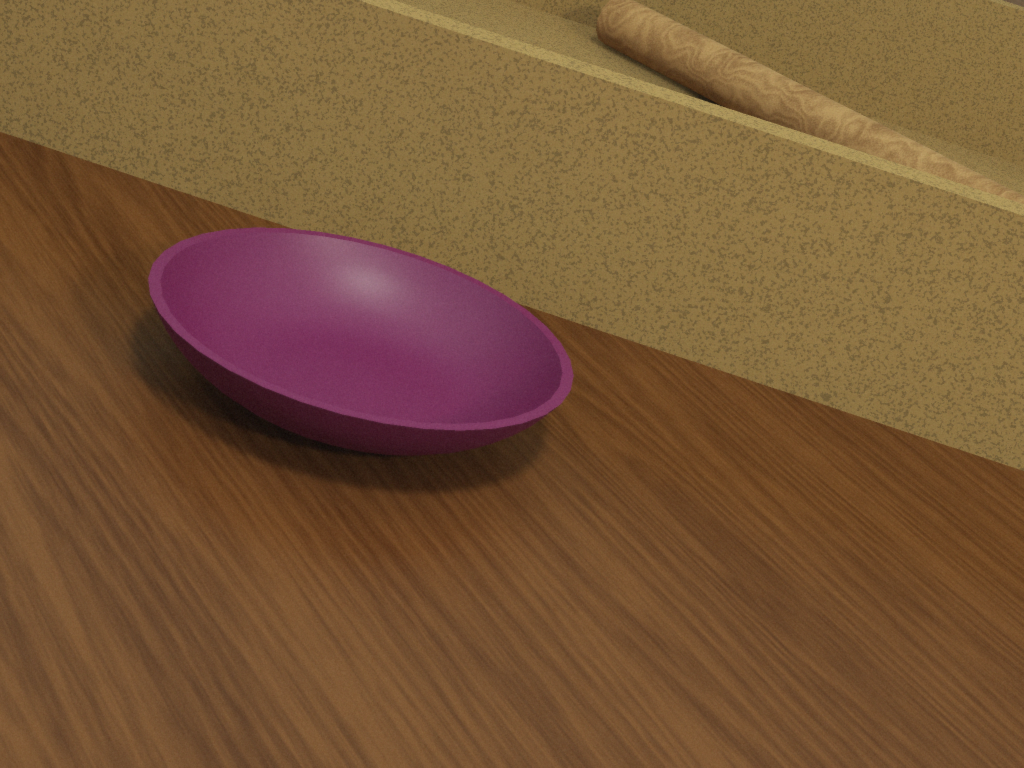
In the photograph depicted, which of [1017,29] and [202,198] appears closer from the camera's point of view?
[202,198]

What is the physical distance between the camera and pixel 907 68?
0.881 m

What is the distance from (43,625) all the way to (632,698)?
121 millimetres

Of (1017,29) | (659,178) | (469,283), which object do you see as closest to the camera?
(469,283)

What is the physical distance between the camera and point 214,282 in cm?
46.5

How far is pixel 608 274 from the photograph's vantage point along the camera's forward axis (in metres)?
0.539

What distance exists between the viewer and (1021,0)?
4.661 ft

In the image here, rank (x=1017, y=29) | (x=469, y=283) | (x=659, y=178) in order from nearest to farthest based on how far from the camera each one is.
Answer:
(x=469, y=283), (x=659, y=178), (x=1017, y=29)

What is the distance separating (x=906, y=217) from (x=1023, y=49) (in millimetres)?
394

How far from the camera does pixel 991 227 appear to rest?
1.685 ft

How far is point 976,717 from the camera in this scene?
40.1 cm

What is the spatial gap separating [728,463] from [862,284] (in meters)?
0.079

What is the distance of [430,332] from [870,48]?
0.467 meters

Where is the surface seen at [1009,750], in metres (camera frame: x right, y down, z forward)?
(0.110, 0.081, 0.393)

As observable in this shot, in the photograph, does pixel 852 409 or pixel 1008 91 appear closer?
pixel 852 409

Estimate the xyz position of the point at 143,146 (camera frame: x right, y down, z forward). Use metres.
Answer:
(-0.114, -0.074, 0.550)

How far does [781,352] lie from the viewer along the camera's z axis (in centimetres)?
53.9

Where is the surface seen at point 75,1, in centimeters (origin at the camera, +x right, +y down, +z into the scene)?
(-13.2, -11.6, 53.6)

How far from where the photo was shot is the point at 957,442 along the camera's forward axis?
21.26 inches

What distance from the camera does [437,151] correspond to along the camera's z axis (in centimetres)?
53.4

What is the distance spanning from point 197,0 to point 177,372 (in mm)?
141

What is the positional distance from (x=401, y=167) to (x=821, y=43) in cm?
40.7

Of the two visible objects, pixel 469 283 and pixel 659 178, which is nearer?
pixel 469 283
